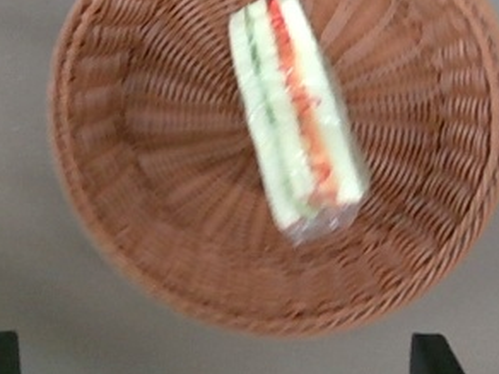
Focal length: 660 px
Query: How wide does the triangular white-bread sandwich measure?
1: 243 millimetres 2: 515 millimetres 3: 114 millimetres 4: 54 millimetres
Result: 4
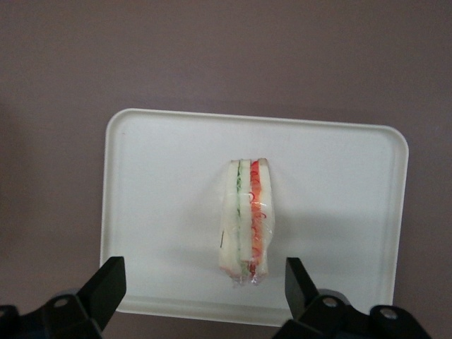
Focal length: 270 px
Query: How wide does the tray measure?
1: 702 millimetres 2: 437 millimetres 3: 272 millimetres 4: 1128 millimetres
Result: 3
